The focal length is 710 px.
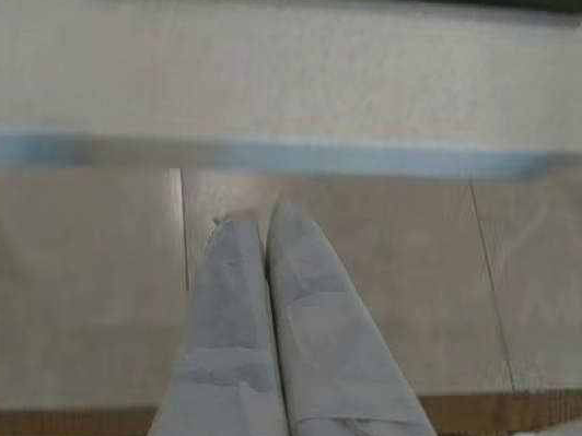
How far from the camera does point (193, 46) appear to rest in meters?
0.433

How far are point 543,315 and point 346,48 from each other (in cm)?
114.7

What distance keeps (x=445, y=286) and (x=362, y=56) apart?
1029mm

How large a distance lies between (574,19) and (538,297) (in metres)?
1.037

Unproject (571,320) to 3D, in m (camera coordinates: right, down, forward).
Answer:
(0.557, 0.208, 1.485)

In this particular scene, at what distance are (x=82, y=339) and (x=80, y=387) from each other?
0.087m

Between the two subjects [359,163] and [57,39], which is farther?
[359,163]

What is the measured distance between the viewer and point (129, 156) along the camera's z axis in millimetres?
410

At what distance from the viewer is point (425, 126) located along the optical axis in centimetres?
46.0

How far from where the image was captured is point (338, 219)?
4.688 feet

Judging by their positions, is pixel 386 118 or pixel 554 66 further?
pixel 554 66

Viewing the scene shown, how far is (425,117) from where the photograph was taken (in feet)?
1.518

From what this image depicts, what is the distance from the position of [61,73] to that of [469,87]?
25.9cm

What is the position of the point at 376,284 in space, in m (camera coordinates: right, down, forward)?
(0.162, 0.129, 1.396)

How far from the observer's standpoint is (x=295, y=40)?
457 millimetres

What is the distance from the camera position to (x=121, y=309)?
1267 mm

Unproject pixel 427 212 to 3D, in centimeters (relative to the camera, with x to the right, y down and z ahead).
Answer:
(27.1, -1.0, 148.8)

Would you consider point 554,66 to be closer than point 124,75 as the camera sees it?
No

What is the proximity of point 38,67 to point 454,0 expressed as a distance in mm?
280

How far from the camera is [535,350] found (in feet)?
4.720

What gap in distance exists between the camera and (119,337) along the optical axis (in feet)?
4.094
